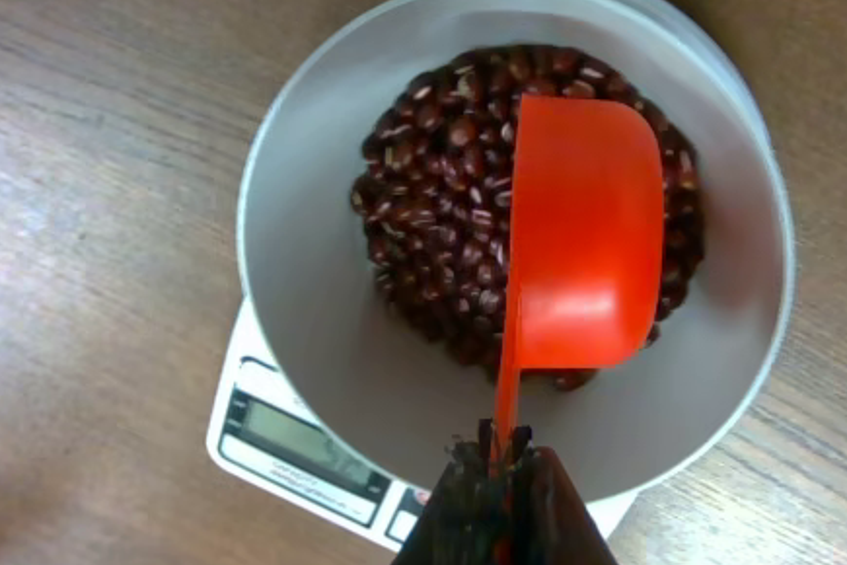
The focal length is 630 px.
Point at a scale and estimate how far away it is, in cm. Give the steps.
Location: (273, 449)
Edge pixels: (222, 370), (385, 546)
Size in the image = √((385 − 222)² + (546 − 370)²) = 240 px
Physical size ≈ 9.4 cm
Depth = focal length × physical size / size in the image = 630 × 9.4 / 240 = 24.7 cm
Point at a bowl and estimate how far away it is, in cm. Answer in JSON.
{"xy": [394, 400], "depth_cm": 17.1}
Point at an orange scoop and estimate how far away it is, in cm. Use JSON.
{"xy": [589, 191], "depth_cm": 11.5}
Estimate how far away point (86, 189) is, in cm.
24.0
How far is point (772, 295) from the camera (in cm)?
13.3
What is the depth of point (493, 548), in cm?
6.3
